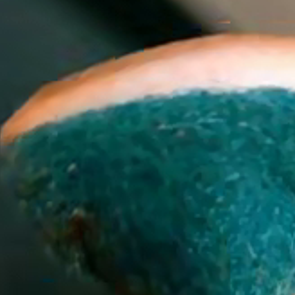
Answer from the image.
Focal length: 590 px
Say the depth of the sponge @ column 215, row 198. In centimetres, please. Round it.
7
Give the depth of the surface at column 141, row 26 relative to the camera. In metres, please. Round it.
0.24
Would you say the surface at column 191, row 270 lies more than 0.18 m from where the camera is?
no
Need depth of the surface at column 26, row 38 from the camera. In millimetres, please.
214
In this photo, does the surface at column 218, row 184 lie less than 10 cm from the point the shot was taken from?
yes
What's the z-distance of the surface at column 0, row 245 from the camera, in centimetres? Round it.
20
